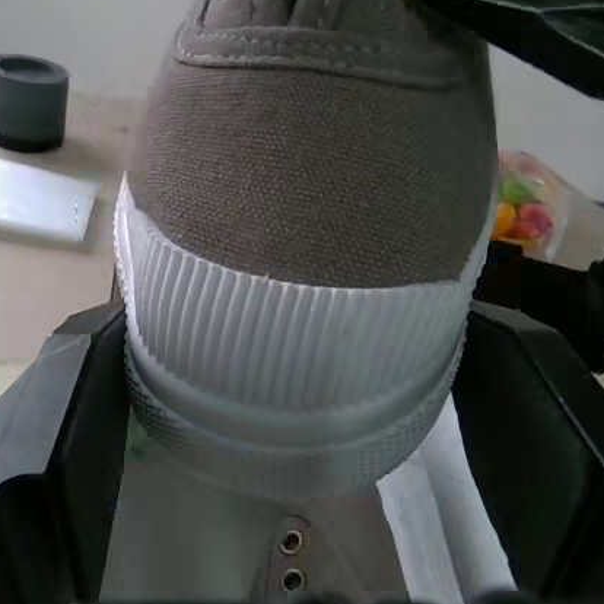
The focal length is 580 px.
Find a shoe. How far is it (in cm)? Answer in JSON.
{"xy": [304, 215], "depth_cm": 6.6}
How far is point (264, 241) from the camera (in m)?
0.07
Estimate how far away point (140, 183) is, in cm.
7.6
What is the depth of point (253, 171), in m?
0.07
